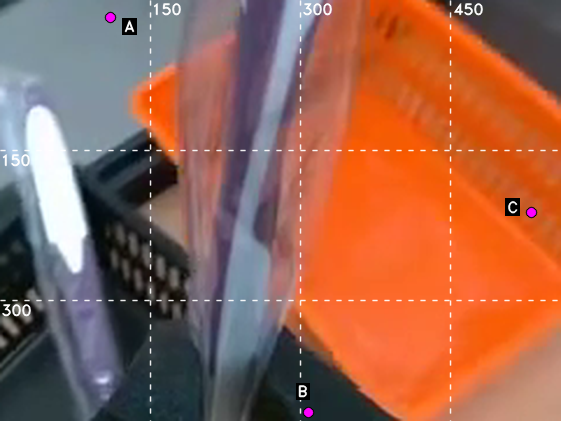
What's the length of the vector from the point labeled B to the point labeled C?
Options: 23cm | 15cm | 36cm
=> 23cm
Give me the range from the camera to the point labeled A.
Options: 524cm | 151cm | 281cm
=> 151cm
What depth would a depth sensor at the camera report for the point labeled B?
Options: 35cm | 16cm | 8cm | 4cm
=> 8cm
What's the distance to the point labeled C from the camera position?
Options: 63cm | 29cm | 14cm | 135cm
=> 29cm
